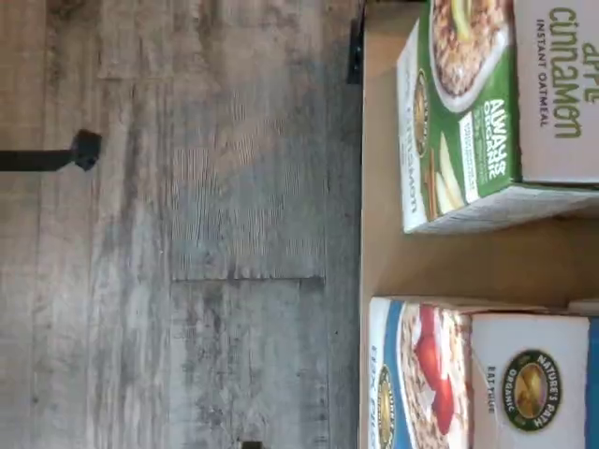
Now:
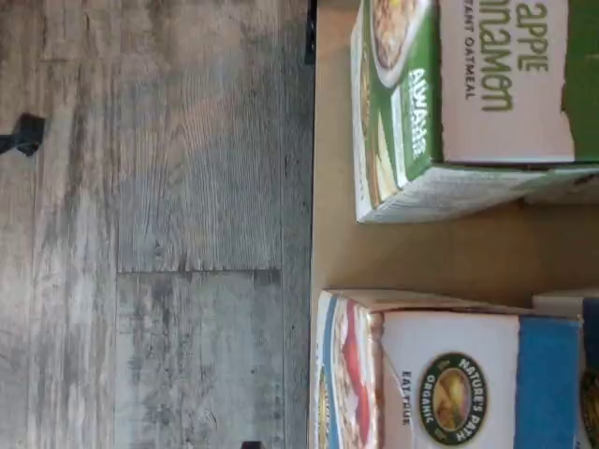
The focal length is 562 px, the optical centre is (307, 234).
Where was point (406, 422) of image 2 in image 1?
[491, 410]
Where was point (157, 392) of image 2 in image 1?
[209, 394]
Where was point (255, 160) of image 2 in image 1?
[299, 174]
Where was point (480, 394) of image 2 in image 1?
[555, 385]
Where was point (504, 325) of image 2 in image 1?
[577, 325]
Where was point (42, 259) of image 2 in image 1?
[99, 268]
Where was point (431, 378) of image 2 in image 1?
[513, 372]
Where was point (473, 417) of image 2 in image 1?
[548, 406]
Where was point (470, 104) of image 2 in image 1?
[544, 131]
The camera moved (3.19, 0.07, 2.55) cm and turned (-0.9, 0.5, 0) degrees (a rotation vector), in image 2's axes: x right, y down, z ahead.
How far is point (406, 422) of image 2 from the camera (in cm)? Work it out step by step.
In image 1: (491, 410)
Lens distortion: small
Corrected for the turn = (491, 410) rotated by (0.9, -0.5, 0) degrees = (485, 400)
Disparity in x = 485 - 406 = 79 px
Pixels from centre = 485 - 307 = 178 px
Depth = (focal length * move right - pixels from centre * move ahead) / disparity = (562 * 3.19 - 178 * 2.55) / 79 = (1792.78 - 453.9) / 79 = 1338.88 / 79 = 16.9 cm
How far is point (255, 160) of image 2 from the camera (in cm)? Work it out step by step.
In image 1: (299, 174)
Lens distortion: small
Corrected for the turn = (299, 174) rotated by (0.9, -0.5, 0) degrees = (294, 165)
Disparity in x = 294 - 255 = 39 px
Pixels from centre = 294 - 307 = -13 px
Depth = (focal length * move right - pixels from centre * move ahead) / disparity = (562 * 3.19 - (-13) * 2.55) / 39 = (1792.78 - (-33.15)) / 39 = 1825.93 / 39 = 46.8 cm
